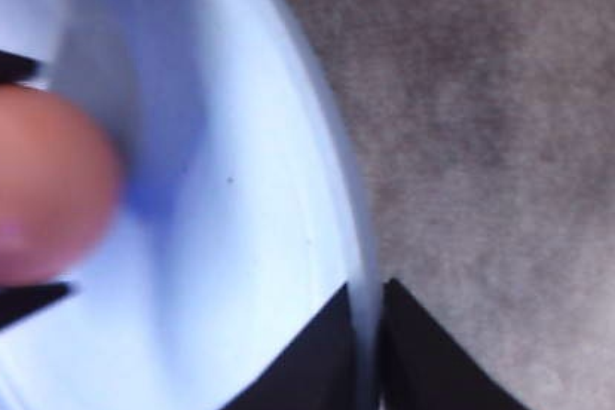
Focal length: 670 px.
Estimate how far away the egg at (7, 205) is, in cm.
15.4
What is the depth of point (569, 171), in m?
0.167
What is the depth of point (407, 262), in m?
0.192
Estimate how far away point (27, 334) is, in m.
0.185
